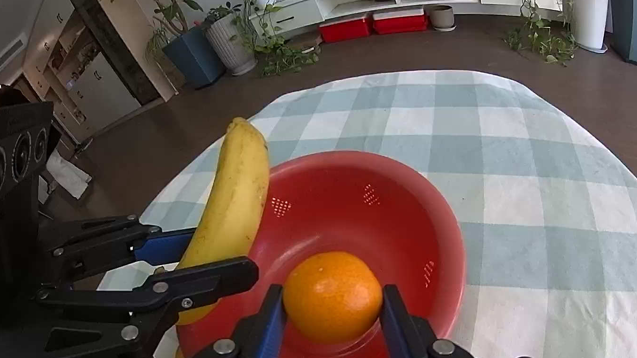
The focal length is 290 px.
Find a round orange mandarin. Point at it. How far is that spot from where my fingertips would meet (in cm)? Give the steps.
Where the fingertips would meet: at (334, 299), depth: about 12.9 cm
Round orange mandarin: at (333, 297), depth: about 9.3 cm
Ahead = object depth - fingertip depth = 9.3 - 12.9 = -3.6 cm
Right of the fingertips: about -0.1 cm
Down from the fingertips: about -1.1 cm
Total distance = sqrt(ahead^2 + right^2 + down^2) = sqrt((-3.6)^2 + (-0.1)^2 + (-1.1)^2) = 3.8 cm
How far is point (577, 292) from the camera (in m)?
0.14
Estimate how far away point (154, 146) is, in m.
1.90
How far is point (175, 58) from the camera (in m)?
1.98
